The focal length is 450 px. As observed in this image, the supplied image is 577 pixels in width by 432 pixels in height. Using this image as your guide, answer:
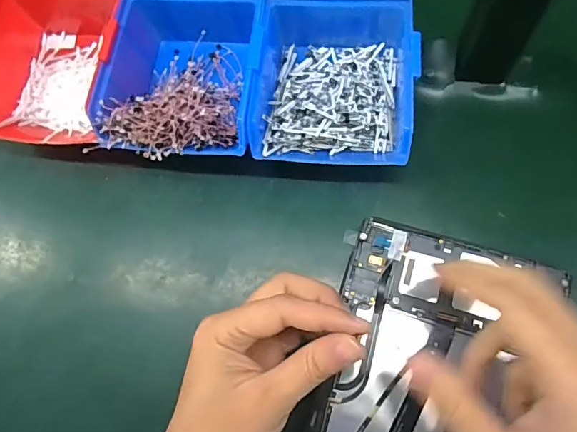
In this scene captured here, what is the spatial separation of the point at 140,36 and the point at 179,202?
15.0 cm

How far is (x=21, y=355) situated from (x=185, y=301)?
0.133 metres

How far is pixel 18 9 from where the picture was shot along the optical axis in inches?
15.97

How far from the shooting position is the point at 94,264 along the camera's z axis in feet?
1.253

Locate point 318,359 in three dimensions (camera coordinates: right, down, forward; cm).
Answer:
(1.7, 7.6, 24.2)

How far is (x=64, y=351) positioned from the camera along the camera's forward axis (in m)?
0.369

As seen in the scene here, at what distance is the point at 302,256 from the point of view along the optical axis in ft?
1.190

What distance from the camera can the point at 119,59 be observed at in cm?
37.4

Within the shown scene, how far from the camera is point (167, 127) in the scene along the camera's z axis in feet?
1.177

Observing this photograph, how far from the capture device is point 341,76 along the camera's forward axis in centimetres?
39.1

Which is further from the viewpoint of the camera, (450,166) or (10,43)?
(10,43)

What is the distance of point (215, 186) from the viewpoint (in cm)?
38.4

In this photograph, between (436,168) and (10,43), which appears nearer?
(436,168)

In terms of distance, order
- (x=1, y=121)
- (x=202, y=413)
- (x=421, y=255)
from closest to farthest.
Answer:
(x=202, y=413) → (x=421, y=255) → (x=1, y=121)

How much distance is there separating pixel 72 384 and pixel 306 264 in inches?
7.86

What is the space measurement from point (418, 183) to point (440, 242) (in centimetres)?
6.3

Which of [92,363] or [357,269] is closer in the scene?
[357,269]

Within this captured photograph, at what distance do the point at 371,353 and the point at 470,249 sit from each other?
0.342 feet

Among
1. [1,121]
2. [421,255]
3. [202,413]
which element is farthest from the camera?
[1,121]

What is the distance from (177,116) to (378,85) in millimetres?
171

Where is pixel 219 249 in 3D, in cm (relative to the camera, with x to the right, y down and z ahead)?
(-5.5, 2.6, 37.1)

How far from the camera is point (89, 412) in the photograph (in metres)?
0.355

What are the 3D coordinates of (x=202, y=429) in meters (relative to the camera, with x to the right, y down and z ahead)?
(-0.044, 0.109, 0.241)
